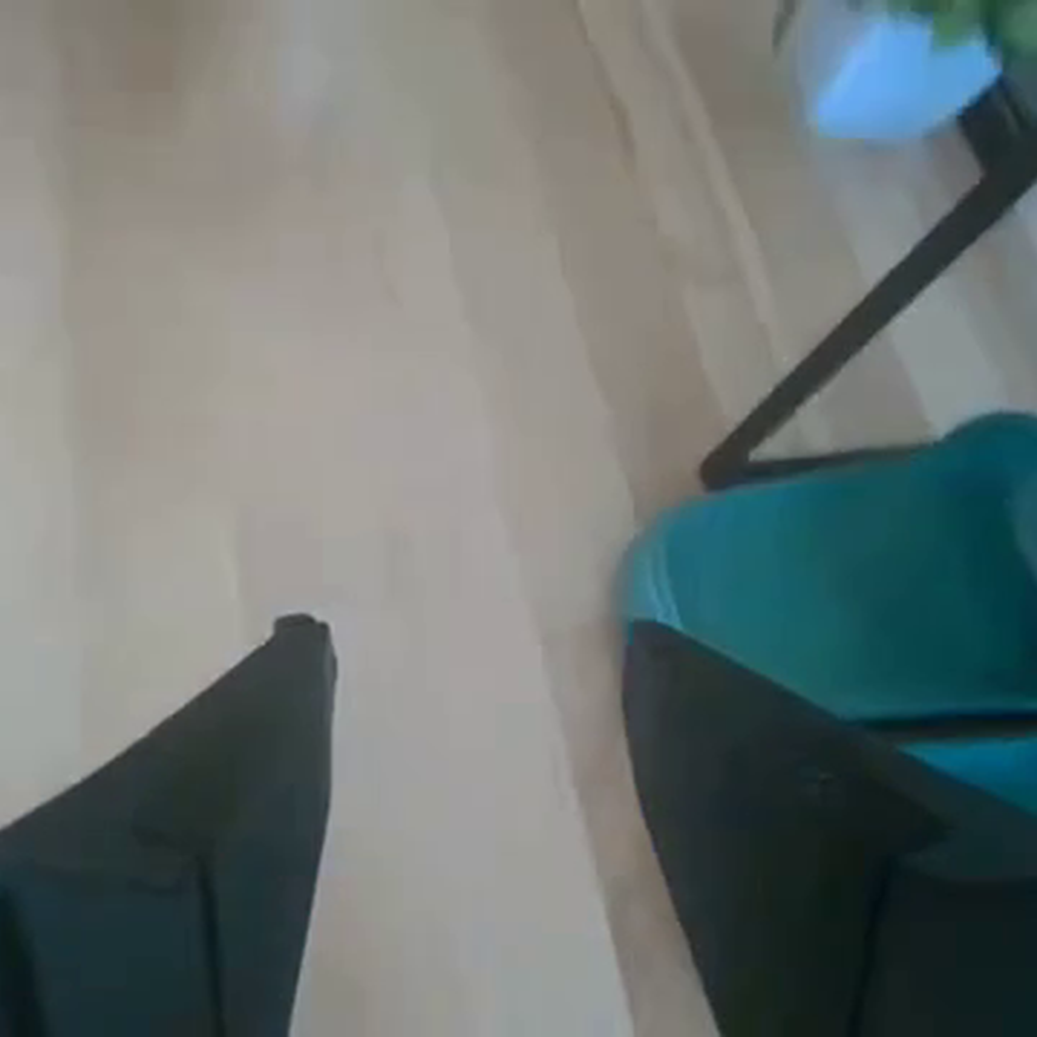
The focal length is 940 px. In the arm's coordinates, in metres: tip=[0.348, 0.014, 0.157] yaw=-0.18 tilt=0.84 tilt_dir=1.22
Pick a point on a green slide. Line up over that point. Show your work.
Green slide: at (926, 577)
Going straight down, the gripper lands at: (322, 864)
Error right in the image ≈ 0.191 m
Error up in the image ≈ 0.090 m
Image right, in the arm's axes = (cos(yaw), sin(yaw)) = (cos(-0.18), sin(-0.18)) = (0.984, -0.179)
Image up, in the arm's axes = (-sin(yaw), cos(yaw)) = (0.179, 0.984)
Move = error right × image right + error up × image up = 0.191 × (0.984, -0.179) + 0.090 × (0.179, 0.984) = (0.204, 0.054) m
New position = tip + move = (0.348, 0.014) + (0.204, 0.054) = (0.552, 0.068) m
Length of the move = √(0.204² + 0.054²) = 0.211 m
Lined up before moving (within 0.02 m)? 0.211 ≥ 0.02, so no
